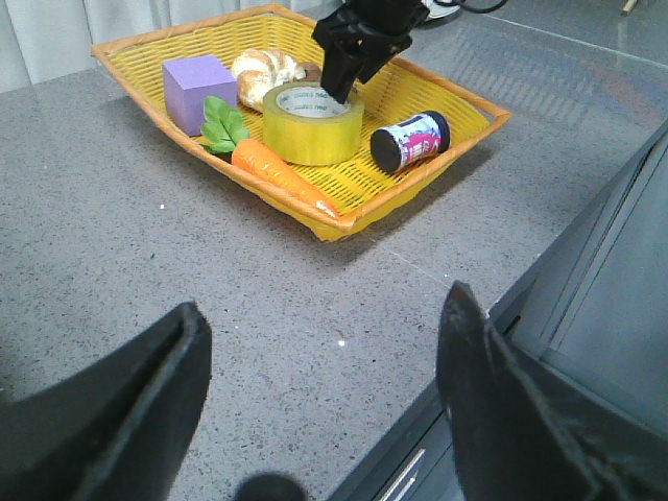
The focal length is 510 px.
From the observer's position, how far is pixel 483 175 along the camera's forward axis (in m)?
0.569

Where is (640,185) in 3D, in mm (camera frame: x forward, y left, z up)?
(886, -524, 72)

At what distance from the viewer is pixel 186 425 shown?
94mm

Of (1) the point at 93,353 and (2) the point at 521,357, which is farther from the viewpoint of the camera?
(1) the point at 93,353

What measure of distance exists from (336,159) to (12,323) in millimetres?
329

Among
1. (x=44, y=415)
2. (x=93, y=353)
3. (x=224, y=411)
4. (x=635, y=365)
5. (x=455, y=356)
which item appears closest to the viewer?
(x=44, y=415)

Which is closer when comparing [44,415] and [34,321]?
[44,415]

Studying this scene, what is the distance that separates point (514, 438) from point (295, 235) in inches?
15.70

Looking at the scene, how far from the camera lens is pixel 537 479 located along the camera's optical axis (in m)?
0.074

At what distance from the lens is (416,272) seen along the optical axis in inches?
17.53

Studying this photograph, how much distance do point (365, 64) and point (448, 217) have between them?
188mm

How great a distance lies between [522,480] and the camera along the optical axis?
78 millimetres

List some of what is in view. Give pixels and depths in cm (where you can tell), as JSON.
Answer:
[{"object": "yellow basket", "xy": [438, 157]}, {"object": "tape", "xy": [311, 123], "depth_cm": 51.7}]

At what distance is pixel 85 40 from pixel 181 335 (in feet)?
2.400

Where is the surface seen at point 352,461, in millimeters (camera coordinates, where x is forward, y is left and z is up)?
(316, -11, -144)

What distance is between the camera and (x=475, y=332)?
98 millimetres

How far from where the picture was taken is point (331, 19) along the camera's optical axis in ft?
1.563

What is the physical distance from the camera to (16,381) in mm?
345
